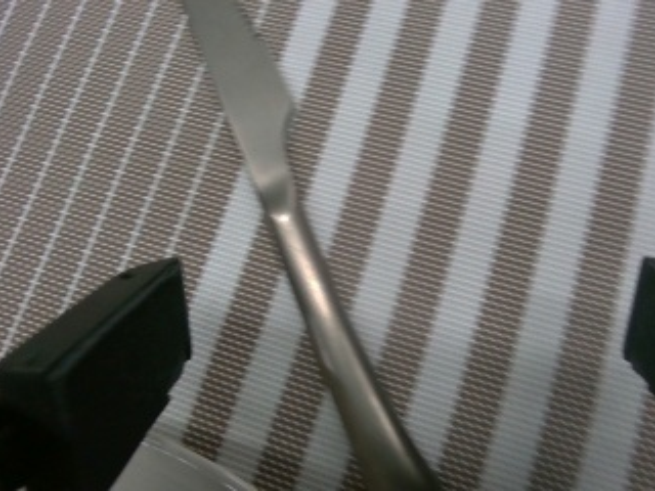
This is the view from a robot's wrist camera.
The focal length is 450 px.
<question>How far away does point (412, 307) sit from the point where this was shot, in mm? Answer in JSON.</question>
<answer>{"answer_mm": 120}</answer>
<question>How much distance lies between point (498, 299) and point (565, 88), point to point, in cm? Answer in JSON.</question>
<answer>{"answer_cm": 6.6}</answer>
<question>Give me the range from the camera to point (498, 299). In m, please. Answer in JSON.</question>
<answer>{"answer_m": 0.117}</answer>
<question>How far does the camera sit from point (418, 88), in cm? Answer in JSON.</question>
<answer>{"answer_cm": 13.2}</answer>
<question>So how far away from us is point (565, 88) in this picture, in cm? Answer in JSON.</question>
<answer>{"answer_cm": 12.5}</answer>
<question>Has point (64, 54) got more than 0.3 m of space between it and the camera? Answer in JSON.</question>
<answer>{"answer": false}</answer>
